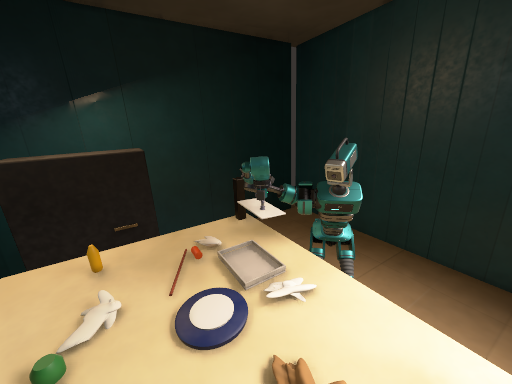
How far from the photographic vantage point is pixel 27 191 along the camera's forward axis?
1572 millimetres

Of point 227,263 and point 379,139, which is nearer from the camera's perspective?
point 227,263

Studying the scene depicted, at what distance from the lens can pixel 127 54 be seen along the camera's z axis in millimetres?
2246

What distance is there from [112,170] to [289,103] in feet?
8.586

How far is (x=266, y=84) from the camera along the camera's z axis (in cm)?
314.1

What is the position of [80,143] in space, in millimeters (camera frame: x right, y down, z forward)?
(-1747, -483, 2207)

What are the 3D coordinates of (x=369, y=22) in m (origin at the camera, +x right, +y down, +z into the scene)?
(1.226, -1.831, 2.395)

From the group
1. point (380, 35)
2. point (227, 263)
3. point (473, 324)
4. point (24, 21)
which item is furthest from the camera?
point (380, 35)

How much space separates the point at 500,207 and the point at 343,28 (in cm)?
244.0

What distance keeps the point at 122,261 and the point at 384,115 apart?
2744 mm

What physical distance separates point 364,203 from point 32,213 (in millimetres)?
3267

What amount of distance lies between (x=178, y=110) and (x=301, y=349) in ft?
8.683

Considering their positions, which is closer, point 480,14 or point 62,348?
point 62,348

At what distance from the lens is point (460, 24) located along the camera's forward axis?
1810mm

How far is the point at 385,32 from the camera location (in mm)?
2283

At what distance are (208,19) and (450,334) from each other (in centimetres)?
349.7

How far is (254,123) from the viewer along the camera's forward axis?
10.426 ft

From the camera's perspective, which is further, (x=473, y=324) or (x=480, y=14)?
(x=480, y=14)

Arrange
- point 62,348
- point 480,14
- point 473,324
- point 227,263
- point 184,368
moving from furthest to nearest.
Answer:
point 480,14, point 473,324, point 227,263, point 62,348, point 184,368

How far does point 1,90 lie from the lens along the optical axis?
1859mm

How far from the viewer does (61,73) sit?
79.75 inches

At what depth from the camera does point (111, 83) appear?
223.0 centimetres

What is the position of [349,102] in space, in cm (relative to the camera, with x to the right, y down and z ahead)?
(116.7, -111.7, 276.8)
